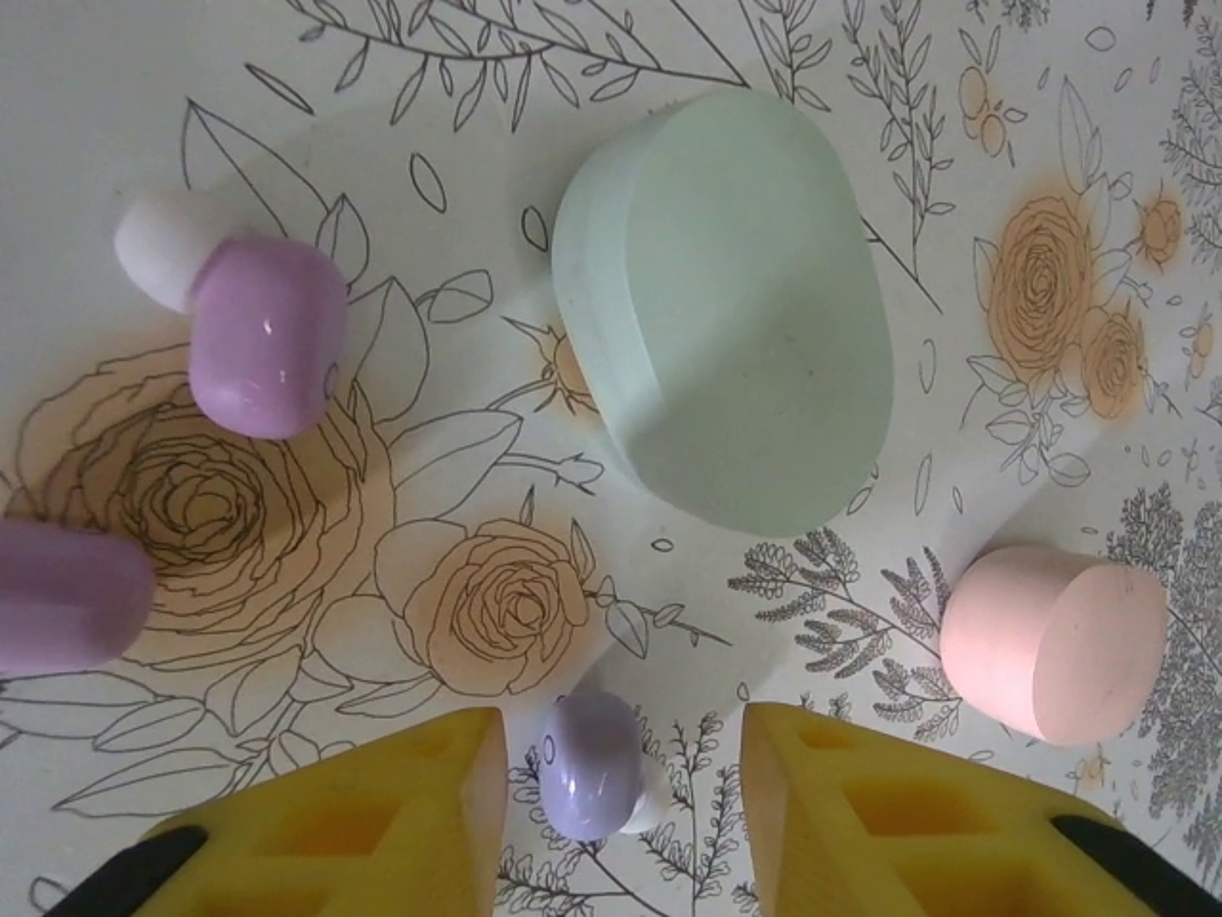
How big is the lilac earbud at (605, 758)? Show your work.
Actual span ≈ 2.1 cm
Edge pixels: (605, 694), (605, 837)
Span in the image = 837 − 694 = 143 px
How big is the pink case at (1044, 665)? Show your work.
Actual span ≈ 3.9 cm
Edge pixels: (1025, 732), (1076, 554)
Span in the image = √((1076 − 1025)² + (732 − 554)²) = 185 px
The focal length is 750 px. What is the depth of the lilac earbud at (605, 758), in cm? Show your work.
Distance = focal length × actual span ÷ span in the image = 750 × 2.1 ÷ 143 = 11.0 cm
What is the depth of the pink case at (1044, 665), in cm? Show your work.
Distance = focal length × actual span ÷ span in the image = 750 × 3.9 ÷ 185 = 15.8 cm
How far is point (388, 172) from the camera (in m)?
0.09
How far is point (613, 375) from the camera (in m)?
0.09
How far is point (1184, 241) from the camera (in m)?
0.20
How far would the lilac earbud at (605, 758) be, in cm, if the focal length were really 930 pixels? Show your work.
Distance = focal length × actual span ÷ span in the image = 930 × 2.1 ÷ 143 = 13.7 cm
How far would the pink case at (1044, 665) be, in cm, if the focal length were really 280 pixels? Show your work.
Distance = focal length × actual span ÷ span in the image = 280 × 3.9 ÷ 185 = 5.9 cm
